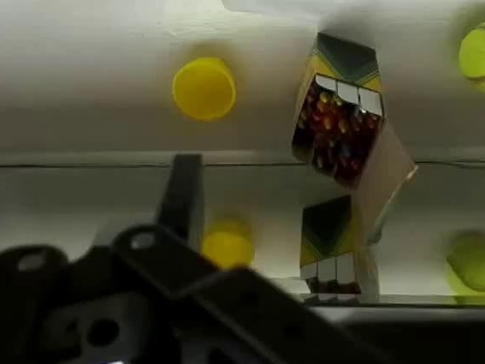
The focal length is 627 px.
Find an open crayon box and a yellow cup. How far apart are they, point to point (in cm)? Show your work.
Open crayon box: at (341, 117), depth ~ 49.7 cm
Yellow cup: at (203, 89), depth ~ 59.4 cm
Gap in the image plane ~ 11.9 cm
Depth gap = 59.4 - 49.7 = 9.7 cm
Straight-line distance = sqrt(gap in the image plane**2 + depth gap**2) = sqrt(11.9**2 + 9.7**2) = 15.4 cm
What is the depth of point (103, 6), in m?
0.59
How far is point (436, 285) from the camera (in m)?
0.63
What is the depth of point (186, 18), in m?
0.59
